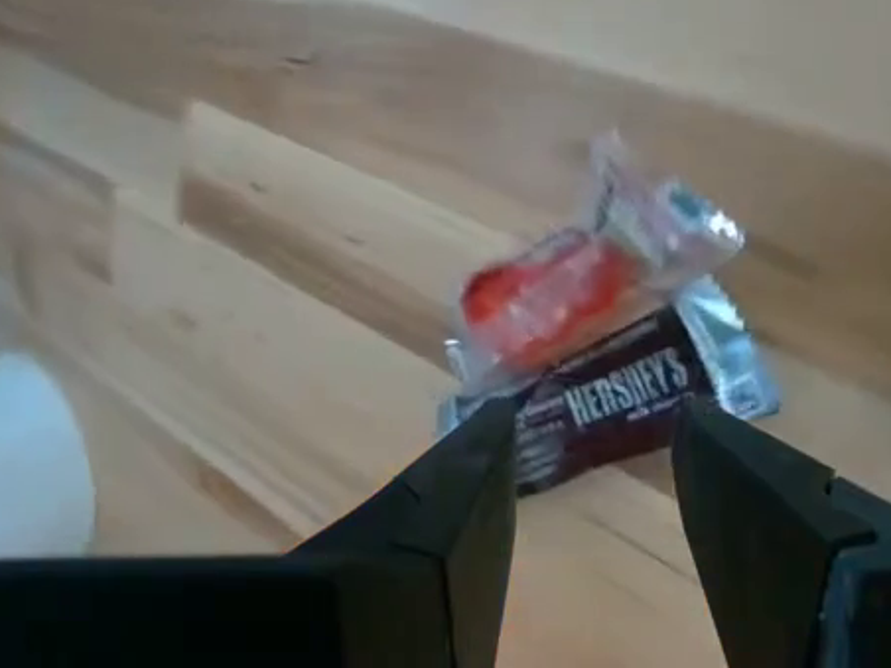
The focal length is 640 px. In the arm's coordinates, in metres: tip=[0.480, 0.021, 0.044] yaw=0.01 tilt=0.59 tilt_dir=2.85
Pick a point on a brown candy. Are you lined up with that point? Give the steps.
Brown candy: pixel (602, 410)
Spot straight below the gripper: (676, 373)
Offset right in the image ~ -0.016 m
Offset up in the image ~ -0.011 m
Image right, in the arm's axes = (cos(yaw), sin(yaw)) = (cos(0.01), sin(0.01)) = (1.000, 0.010)
Image up, in the arm's axes = (-sin(yaw), cos(yaw)) = (-0.010, 1.000)
Move = offset right * image right + offset up * image up = -0.016 * (1.000, 0.010) + (-0.011) * (-0.010, 1.000) = (-0.016, -0.011) m
New position = tip + move = (0.480, 0.021) + (-0.016, -0.011) = (0.464, 0.010) m
Length of the move = sqrt((-0.016)**2 + (-0.011)**2) = 0.019 m
Lined up (within 0.02 m)? 0.019 < 0.02, so yes
